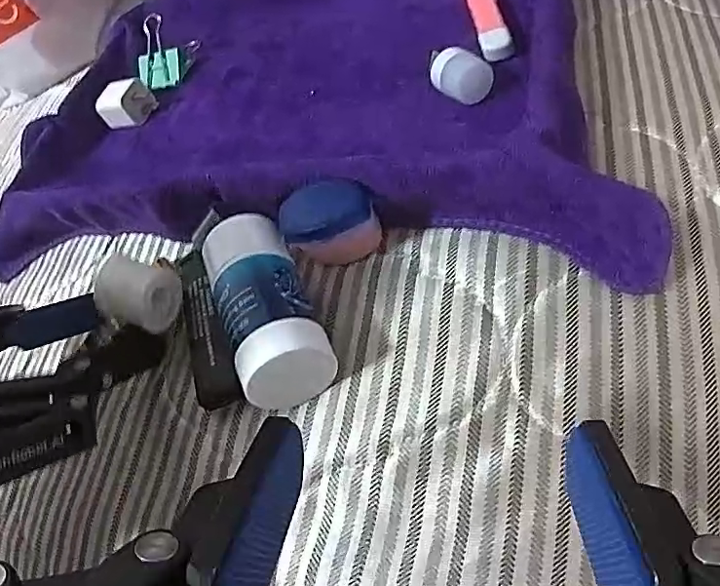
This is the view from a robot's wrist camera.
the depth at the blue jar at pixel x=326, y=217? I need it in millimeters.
The camera is 228 mm from the blue jar at pixel x=326, y=217.
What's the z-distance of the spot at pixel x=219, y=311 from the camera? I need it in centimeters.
About 22.9 cm.
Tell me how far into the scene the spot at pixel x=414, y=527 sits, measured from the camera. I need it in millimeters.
The camera is 186 mm from the spot at pixel x=414, y=527.
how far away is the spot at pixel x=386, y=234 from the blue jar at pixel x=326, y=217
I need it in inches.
About 1.4 in apart.
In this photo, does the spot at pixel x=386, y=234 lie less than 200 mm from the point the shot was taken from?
Nope
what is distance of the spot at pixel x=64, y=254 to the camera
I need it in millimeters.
It's about 343 mm away.
